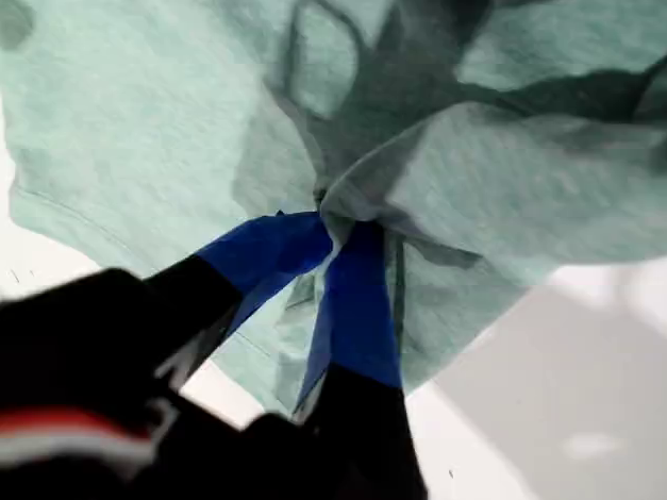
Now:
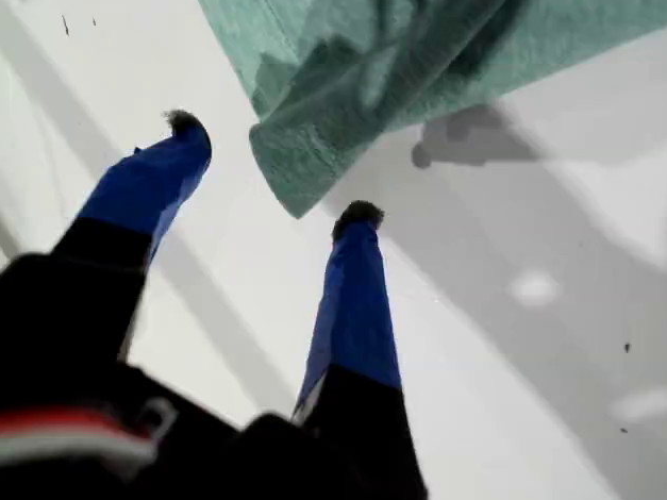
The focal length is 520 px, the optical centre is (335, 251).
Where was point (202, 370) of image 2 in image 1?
out of view
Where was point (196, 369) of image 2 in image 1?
out of view
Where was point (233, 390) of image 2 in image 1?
out of view
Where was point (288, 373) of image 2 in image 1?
out of view
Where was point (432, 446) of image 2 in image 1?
out of view
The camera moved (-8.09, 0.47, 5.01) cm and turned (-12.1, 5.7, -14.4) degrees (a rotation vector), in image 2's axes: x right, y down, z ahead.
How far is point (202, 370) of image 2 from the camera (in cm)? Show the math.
In image 1: out of view, so can't triangulate
Estimated depth ~ 27.0 cm
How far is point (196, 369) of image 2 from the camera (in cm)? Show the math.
In image 1: out of view, so can't triangulate
Estimated depth ~ 27.4 cm
